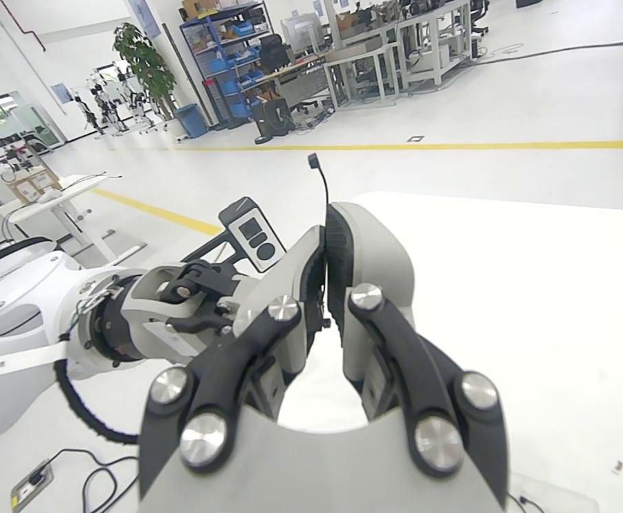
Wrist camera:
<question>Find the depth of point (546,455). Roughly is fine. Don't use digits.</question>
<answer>twenty-eight centimetres</answer>
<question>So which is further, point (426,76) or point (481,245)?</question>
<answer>point (426,76)</answer>
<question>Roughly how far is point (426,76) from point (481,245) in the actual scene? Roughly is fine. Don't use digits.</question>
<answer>three hundred ninety-three centimetres</answer>
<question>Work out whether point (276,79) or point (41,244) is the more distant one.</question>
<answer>point (276,79)</answer>
